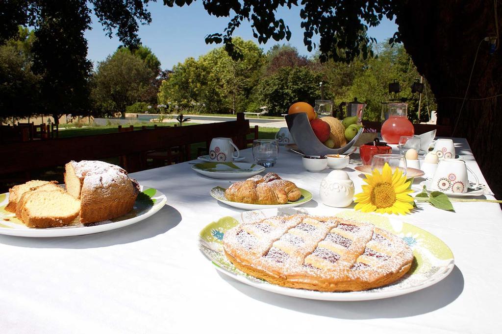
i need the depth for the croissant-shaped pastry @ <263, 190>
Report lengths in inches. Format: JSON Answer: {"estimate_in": 38.5}
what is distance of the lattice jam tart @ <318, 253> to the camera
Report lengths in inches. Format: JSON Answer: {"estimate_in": 27.1}
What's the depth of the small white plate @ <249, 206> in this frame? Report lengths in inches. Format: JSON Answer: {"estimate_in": 37.0}
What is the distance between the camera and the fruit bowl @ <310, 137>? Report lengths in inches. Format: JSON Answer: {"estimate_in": 57.5}
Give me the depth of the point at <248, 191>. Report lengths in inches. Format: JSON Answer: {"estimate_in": 38.2}
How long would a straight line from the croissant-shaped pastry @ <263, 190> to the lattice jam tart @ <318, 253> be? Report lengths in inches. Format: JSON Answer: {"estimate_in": 12.0}
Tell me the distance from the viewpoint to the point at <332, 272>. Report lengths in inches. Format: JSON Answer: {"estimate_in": 25.0}
